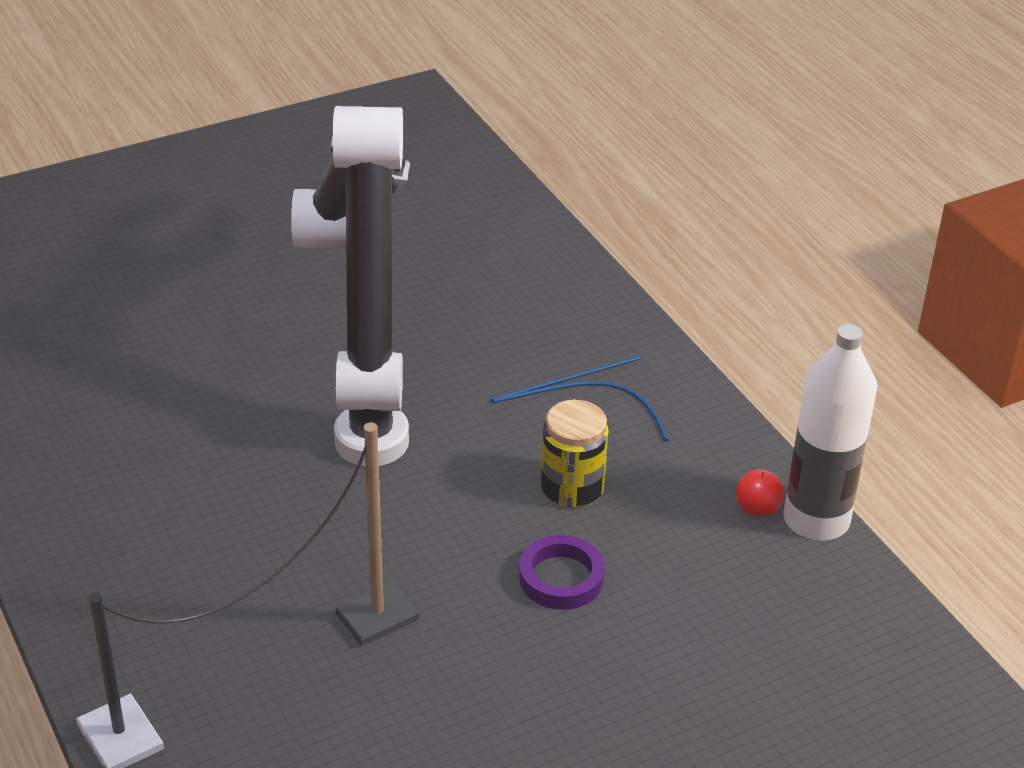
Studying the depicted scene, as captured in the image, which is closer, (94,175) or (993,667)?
(993,667)

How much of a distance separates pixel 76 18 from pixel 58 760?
2.461 meters

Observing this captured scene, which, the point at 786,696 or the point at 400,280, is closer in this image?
the point at 786,696

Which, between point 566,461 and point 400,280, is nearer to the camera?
point 566,461

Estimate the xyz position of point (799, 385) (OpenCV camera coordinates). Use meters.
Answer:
(0.588, 0.003, 3.764)

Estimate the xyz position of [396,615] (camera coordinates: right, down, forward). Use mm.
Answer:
(-141, 283, 2249)

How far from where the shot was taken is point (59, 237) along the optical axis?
112.41 inches

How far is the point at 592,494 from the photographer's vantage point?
241.0 cm

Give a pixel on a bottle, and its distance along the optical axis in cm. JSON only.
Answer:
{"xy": [831, 439], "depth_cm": 227.3}

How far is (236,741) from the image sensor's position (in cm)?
211.5

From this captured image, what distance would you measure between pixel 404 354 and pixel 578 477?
40.2cm

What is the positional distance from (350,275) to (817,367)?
60.4 cm

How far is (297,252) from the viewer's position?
2.839 m

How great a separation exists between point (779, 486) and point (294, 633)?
65.3 centimetres

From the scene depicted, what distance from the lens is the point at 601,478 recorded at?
2.408 m

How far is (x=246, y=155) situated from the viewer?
304.1 centimetres

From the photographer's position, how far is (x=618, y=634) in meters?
2.253

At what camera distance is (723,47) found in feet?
15.755
